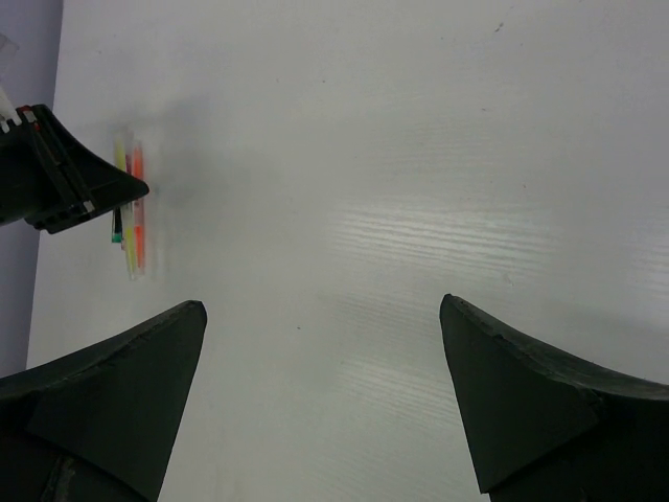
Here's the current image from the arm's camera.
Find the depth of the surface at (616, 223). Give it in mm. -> The range from the camera to the surface at (616, 223) is 208 millimeters.
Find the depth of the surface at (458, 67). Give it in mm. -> The range from the camera to the surface at (458, 67) is 261 millimeters.
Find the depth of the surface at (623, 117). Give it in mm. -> The range from the camera to the surface at (623, 117) is 208 millimeters.
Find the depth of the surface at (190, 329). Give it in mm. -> The range from the camera to the surface at (190, 329) is 135 millimeters.
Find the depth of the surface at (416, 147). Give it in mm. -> The range from the camera to the surface at (416, 147) is 275 millimeters.
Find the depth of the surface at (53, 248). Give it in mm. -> The range from the camera to the surface at (53, 248) is 587 millimeters.
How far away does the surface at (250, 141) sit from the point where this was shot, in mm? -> In camera coordinates, the surface at (250, 141) has a depth of 370 millimeters.
